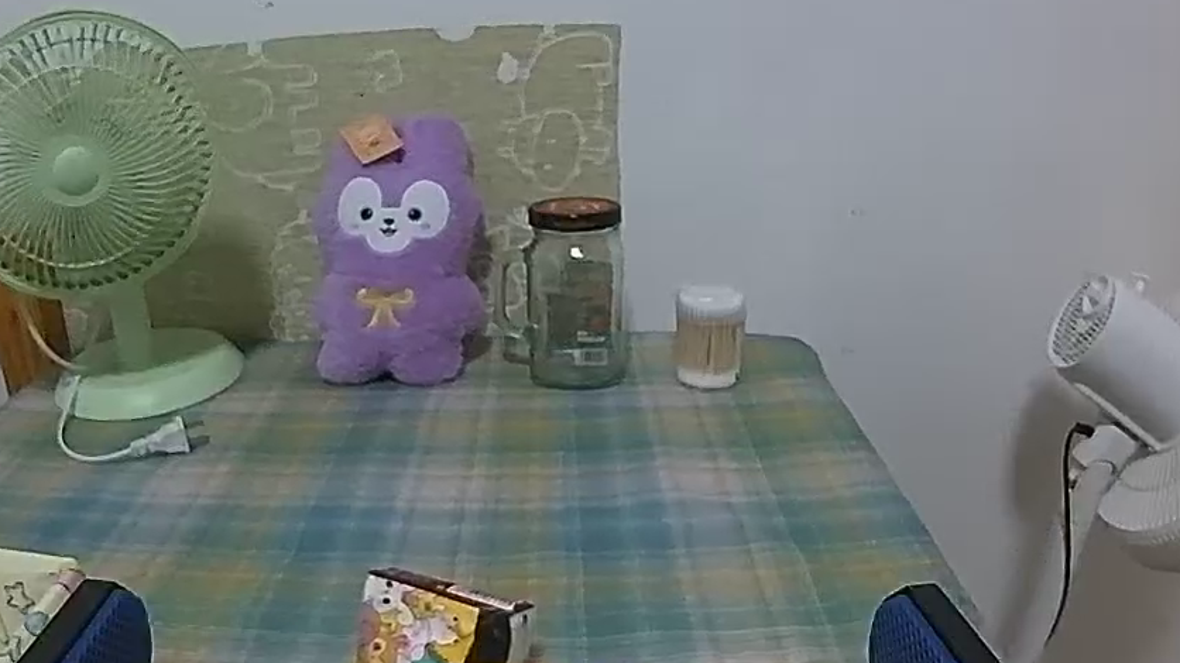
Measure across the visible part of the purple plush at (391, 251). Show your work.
Real size ~ 12.2 cm
Endpoints: (322, 252), (472, 250)
Size in the image = sqrt((472 - 322)**2 + (252 - 250)**2) = 150 px
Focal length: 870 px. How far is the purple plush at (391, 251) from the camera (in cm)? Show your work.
Depth = focal length * real size / size in the image = 870 * 12.2 / 150 = 70.8 cm
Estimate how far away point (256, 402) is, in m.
0.681
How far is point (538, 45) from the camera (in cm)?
71.4
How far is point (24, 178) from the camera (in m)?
0.542
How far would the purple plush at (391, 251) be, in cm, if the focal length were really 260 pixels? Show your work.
Depth = focal length * real size / size in the image = 260 * 12.2 / 150 = 21.1 cm
